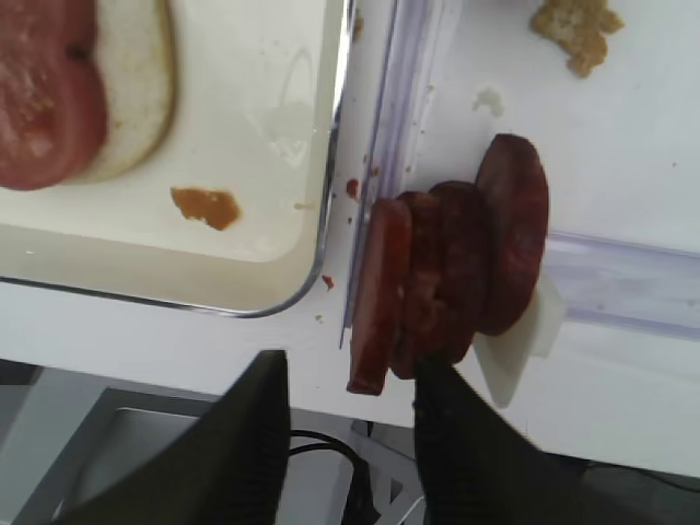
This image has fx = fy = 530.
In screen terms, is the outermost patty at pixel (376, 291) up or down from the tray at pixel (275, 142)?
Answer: down
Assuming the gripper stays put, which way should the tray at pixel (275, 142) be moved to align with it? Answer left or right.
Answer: right
